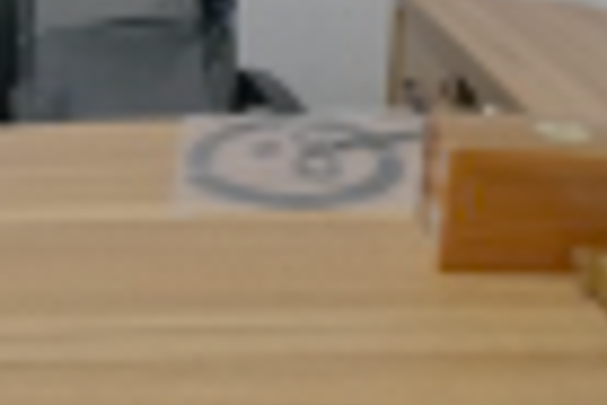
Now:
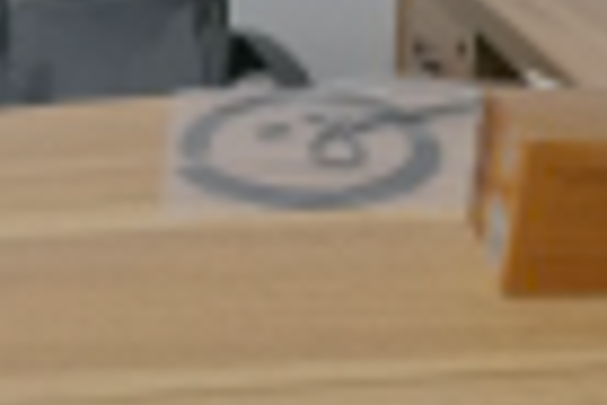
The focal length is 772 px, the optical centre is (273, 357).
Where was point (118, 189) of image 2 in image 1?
[138, 189]
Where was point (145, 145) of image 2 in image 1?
[159, 157]
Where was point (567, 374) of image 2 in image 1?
[481, 327]
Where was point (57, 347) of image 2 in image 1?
[89, 297]
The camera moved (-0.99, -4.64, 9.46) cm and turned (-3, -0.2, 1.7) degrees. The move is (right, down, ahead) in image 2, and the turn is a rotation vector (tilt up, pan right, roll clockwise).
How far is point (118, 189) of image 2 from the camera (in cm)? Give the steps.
Same point in image 1: (138, 189)
Lens distortion: small
Corrected for the turn = (138, 189) rotated by (3, 0.2, -1.7) degrees = (133, 150)
Shift in y = 150 - 189 = -39 px
Pixels from centre = 150 - 357 = -207 px
Depth = (focal length × move down - pixels from centre × move ahead) / shift = (772 × (-4.64) - (-207) × 9.46) / (-39) = (-3582.08 - (-1958.22)) / (-39) = -1623.86 / (-39) = 41.6 cm
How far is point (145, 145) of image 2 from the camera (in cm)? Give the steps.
Same point in image 1: (159, 157)
Lens distortion: too large to triangulate
Estimated depth ≈ 45.7 cm
